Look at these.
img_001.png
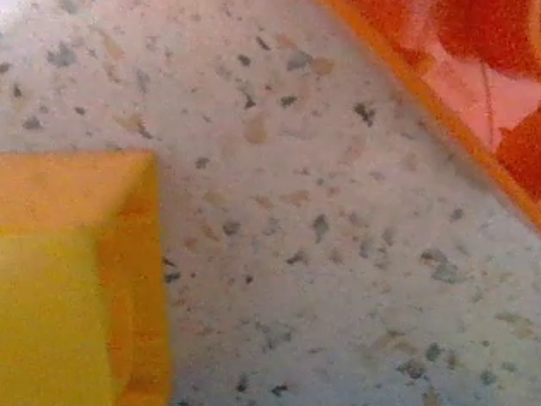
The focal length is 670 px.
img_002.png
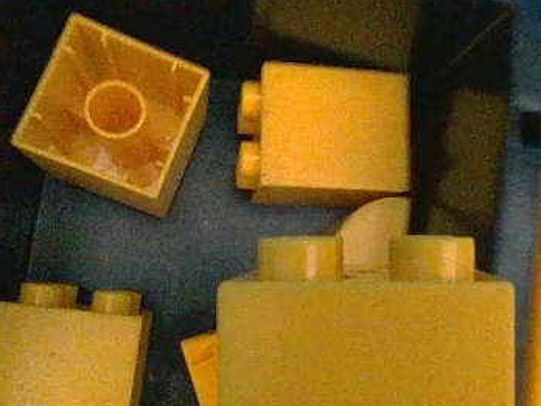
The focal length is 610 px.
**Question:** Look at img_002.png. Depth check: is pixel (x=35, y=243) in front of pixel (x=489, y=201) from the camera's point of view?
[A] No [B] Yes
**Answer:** A

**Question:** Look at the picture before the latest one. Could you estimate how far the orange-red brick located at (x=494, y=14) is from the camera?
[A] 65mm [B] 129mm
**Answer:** A

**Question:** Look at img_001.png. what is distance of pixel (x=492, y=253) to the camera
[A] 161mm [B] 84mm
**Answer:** B

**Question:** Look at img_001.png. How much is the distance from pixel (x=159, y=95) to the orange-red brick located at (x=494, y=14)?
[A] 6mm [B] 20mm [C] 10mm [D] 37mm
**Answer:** D

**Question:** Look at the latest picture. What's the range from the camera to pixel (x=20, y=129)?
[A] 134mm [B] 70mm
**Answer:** A

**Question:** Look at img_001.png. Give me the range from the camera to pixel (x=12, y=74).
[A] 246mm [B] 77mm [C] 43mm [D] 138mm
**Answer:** B

